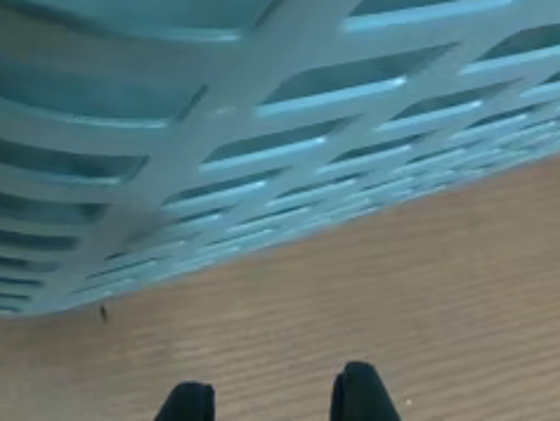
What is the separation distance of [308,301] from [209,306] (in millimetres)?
44

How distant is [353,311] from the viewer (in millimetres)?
333

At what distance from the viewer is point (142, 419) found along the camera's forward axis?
0.279 m

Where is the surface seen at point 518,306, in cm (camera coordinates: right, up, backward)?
(11.0, -4.4, -37.2)

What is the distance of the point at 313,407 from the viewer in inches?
12.15

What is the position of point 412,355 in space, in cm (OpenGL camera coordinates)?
(5.5, -6.1, -33.7)

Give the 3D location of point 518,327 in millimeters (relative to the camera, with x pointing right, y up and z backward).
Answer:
(109, -53, -367)

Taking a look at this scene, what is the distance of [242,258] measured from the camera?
1.044 feet

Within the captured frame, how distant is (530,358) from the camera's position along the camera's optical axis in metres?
0.363

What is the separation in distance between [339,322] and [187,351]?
68 millimetres

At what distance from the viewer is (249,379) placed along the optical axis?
0.302 m

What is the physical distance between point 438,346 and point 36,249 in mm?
227

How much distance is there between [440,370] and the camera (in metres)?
0.340

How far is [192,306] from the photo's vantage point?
0.302m

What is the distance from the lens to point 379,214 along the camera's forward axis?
0.354 m
